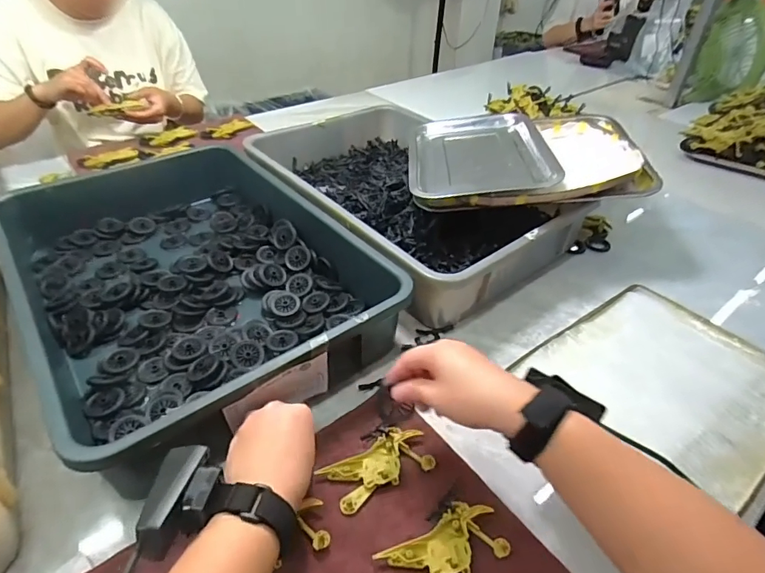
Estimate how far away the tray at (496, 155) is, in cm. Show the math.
Edge pixels: (408, 181), (561, 166)
True size ≈ 24.3 cm
Apparent size = √((561 - 408)² + (181 - 166)²) = 154 px
Focal length ≈ 460 px
Distance = focal length · true size / apparent size = 460 · 24.3 / 154 = 72.6 cm
